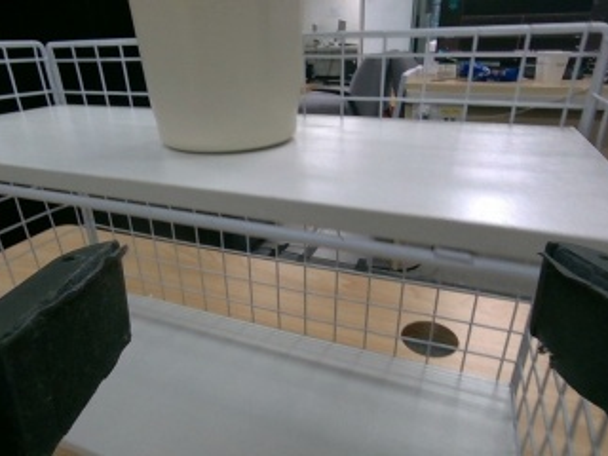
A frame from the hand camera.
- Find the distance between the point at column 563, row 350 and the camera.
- 3.1 in, roughly.
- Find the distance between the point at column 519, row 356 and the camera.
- 11.5 in, roughly.
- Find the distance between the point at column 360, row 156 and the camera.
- 7.3 in, roughly.
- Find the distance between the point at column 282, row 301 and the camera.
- 16.7 in, roughly.
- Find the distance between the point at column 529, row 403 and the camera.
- 11.8 in, roughly.
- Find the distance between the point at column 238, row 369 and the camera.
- 12.5 in, roughly.
